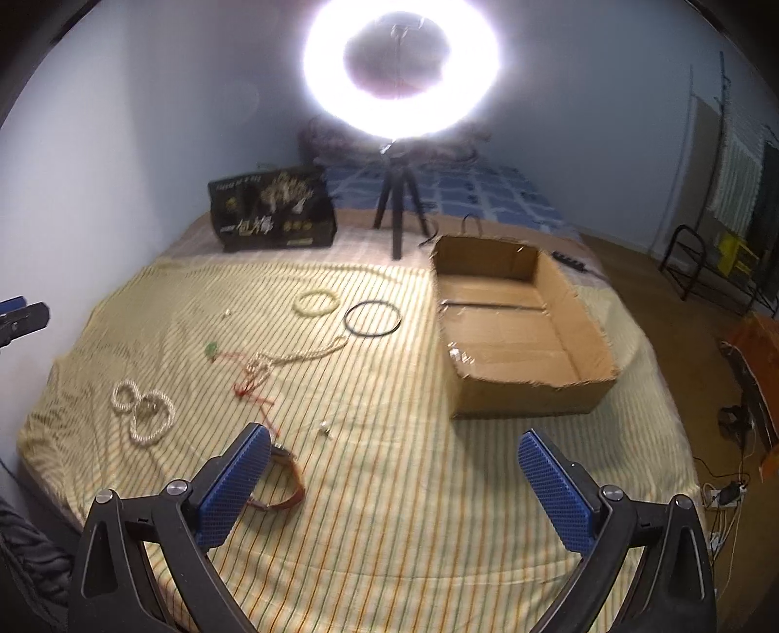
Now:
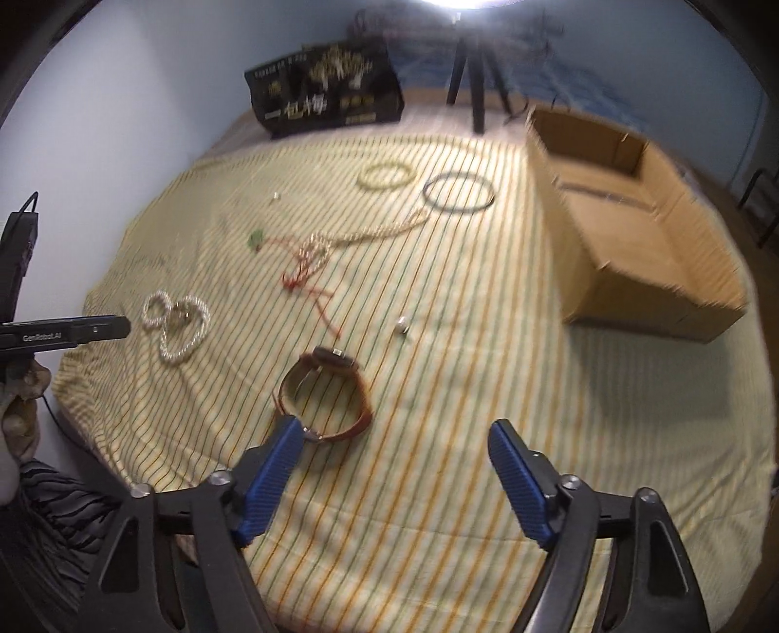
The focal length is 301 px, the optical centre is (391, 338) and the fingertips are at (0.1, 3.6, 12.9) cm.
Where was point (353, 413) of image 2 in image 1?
[291, 489]
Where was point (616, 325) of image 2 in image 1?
[494, 414]
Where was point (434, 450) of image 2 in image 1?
[351, 514]
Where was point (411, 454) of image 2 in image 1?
[335, 518]
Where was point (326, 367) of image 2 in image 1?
[270, 456]
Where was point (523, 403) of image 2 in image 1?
[417, 479]
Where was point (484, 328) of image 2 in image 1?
[386, 427]
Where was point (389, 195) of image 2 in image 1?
[317, 320]
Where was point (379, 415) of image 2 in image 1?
[309, 491]
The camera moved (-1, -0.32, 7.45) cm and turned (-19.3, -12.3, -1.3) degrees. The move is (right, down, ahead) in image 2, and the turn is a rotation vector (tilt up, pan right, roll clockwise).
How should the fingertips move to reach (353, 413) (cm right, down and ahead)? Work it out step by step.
In image 1: (291, 489)
Lens distortion: too large to triangulate
Depth by eye: about 17.9 cm
Right of the camera: about -2.4 cm
Down from the camera: about 4.6 cm
Offset = (right, down, depth) - fingertips = (-2.4, 4.6, 17.9) - (0.1, 3.6, 12.9) = (-2.5, 1.0, 5.0) cm
Between the fingers? no
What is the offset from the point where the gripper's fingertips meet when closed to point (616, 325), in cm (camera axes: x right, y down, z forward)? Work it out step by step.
In image 1: (494, 414)
Lens distortion: too large to triangulate
Depth by eye: about 16.5 cm
Right of the camera: about 15.5 cm
Down from the camera: about -0.9 cm
Offset = (right, down, depth) - fingertips = (15.5, -0.9, 16.5) - (0.1, 3.6, 12.9) = (15.4, -4.5, 3.6) cm
Between the fingers? no
